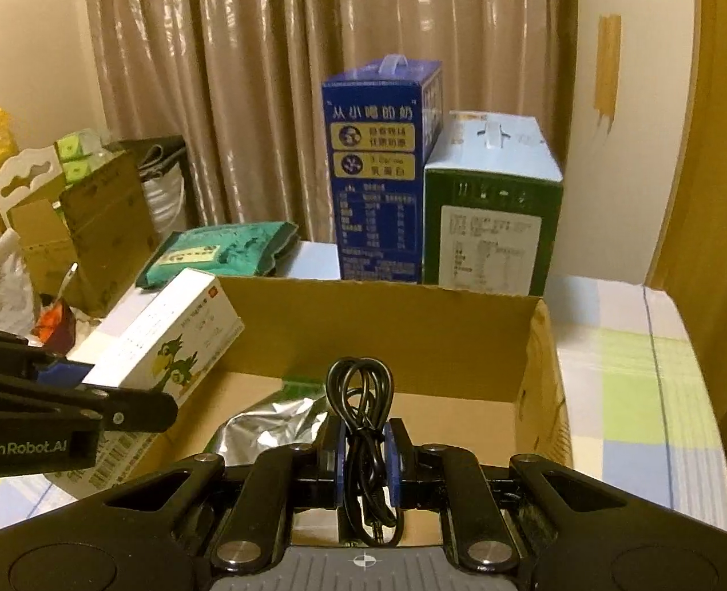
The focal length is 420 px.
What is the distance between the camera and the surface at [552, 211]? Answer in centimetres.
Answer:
Approx. 34.7 centimetres
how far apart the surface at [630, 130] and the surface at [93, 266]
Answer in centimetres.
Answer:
Approx. 132.1 centimetres
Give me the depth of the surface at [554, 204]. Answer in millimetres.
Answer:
Approx. 342 millimetres
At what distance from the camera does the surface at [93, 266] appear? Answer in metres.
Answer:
Approx. 1.040 metres
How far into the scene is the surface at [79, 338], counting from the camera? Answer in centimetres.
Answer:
Approx. 94.3 centimetres
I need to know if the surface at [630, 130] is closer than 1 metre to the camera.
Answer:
Yes
